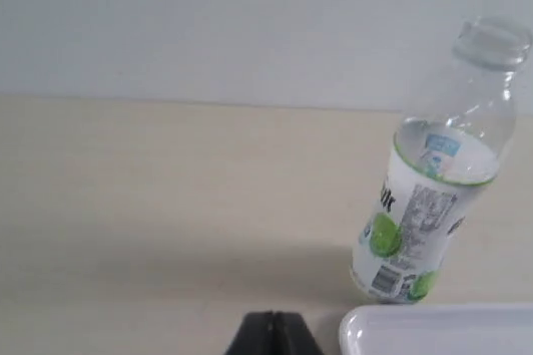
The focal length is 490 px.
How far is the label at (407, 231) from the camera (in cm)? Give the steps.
Actual size ≈ 5.7 cm
Edge pixels: (371, 217), (446, 247)
Size in pixels = √((446 - 371)² + (247 - 217)²) = 81 px
Distance = focal length × actual size / size in pixels = 490 × 5.7 / 81 = 34.5 cm
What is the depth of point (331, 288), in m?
0.406
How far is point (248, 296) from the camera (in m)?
0.389
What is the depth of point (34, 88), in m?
0.538
